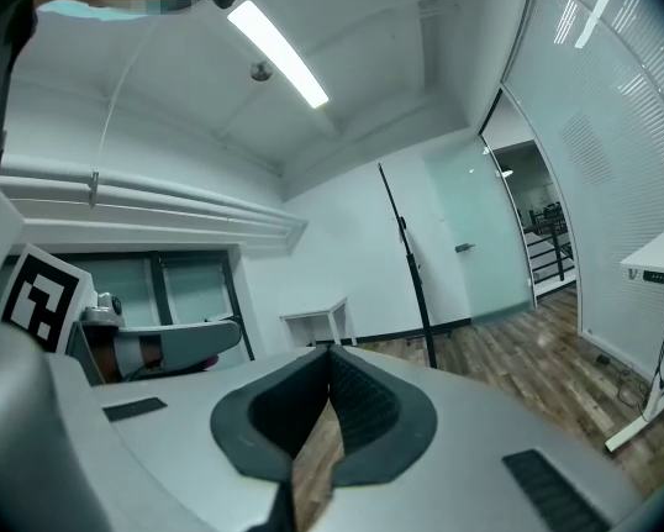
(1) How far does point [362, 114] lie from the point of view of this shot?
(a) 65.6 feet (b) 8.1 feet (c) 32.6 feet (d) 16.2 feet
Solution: b
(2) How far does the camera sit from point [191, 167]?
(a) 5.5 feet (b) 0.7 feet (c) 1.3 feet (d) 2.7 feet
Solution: a
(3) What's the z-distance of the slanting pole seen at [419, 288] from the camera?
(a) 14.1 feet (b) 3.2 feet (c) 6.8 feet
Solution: b
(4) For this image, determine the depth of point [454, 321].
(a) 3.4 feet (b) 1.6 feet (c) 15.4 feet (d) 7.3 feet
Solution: d
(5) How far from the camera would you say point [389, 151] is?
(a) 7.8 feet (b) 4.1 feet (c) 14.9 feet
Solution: a
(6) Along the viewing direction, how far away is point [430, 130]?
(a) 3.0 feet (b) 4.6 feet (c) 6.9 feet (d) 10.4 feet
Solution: c
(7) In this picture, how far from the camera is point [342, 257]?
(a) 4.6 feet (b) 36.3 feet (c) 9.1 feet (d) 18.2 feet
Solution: c
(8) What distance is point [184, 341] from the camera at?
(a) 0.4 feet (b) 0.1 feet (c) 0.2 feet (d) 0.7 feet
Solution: a
